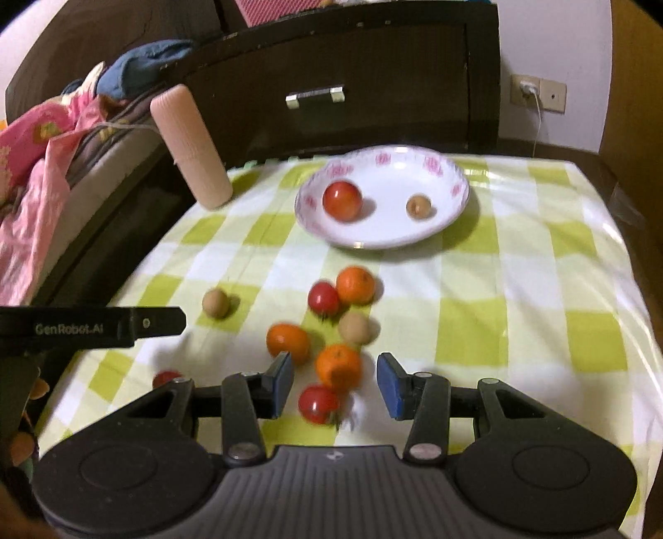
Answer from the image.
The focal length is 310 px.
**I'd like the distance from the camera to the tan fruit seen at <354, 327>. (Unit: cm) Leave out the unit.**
22.7

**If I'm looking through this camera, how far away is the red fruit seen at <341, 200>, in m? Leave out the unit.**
0.302

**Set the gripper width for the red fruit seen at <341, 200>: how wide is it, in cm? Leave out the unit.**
4.2

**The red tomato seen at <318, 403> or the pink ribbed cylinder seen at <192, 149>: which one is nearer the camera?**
red tomato

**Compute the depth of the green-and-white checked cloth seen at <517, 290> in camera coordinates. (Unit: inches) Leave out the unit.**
8.9

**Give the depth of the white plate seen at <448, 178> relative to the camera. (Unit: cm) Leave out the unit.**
31.3

